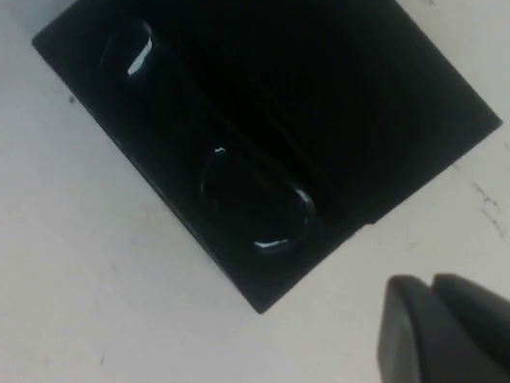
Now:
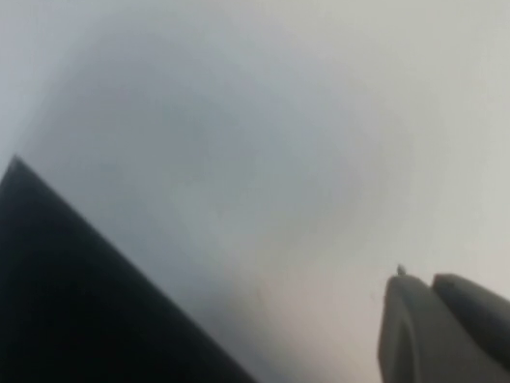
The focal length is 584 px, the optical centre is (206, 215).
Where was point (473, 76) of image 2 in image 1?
out of view
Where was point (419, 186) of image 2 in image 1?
out of view
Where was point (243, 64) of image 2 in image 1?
out of view
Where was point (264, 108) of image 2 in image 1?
out of view
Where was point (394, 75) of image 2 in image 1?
out of view
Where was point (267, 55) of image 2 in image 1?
out of view
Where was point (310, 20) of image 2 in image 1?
out of view
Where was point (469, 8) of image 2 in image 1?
out of view
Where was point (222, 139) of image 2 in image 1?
out of view
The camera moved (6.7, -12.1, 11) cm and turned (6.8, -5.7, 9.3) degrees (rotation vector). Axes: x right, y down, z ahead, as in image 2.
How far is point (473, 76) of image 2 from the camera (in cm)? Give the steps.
Same point in image 1: out of view, so can't triangulate
Estimated depth ≈ 21.6 cm
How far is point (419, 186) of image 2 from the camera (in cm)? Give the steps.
Same point in image 1: out of view, so can't triangulate
Estimated depth ≈ 21.3 cm
